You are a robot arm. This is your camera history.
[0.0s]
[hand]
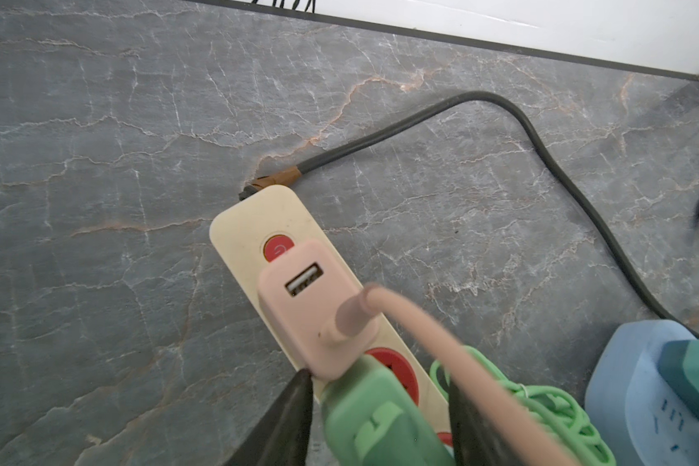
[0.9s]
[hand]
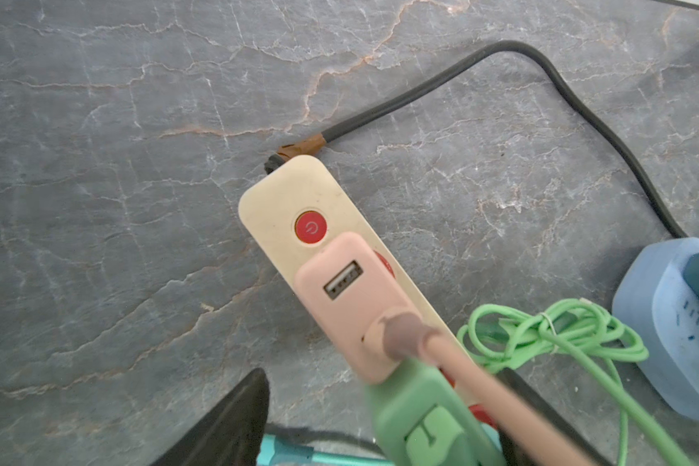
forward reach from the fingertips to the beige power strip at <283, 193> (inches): 2.4
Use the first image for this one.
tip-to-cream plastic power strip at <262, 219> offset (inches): 2.3 left / 1.1 up / 2.3 forward
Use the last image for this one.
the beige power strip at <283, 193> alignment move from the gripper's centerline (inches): 1.8 left / 1.5 up
